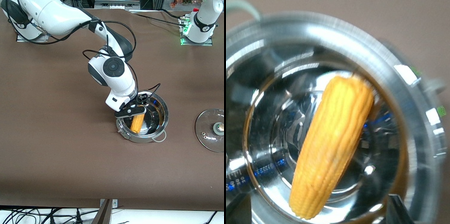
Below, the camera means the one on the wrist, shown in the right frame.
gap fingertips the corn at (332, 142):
0.053 m
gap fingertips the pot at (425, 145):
0.082 m
